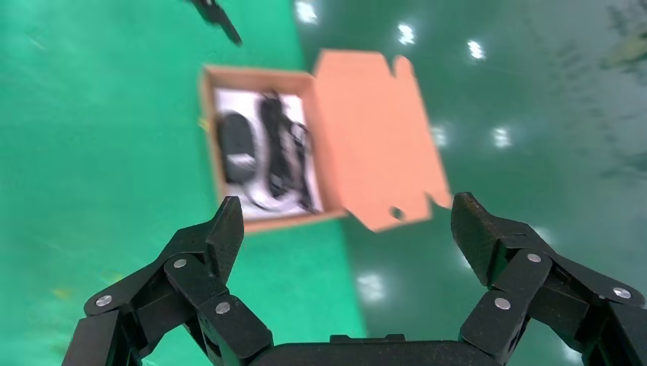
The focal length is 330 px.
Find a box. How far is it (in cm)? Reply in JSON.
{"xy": [378, 164], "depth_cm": 58.4}
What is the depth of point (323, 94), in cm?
56.8
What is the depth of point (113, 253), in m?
0.40
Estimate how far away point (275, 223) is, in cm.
49.7
